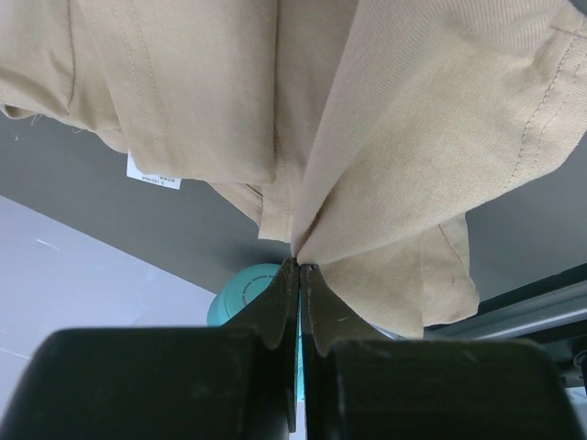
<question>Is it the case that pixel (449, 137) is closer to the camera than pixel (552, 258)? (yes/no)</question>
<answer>yes</answer>
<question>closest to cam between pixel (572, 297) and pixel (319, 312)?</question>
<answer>pixel (319, 312)</answer>
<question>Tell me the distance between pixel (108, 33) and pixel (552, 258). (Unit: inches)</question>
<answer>9.7 in</answer>
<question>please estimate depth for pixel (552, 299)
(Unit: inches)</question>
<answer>9.4 in</answer>
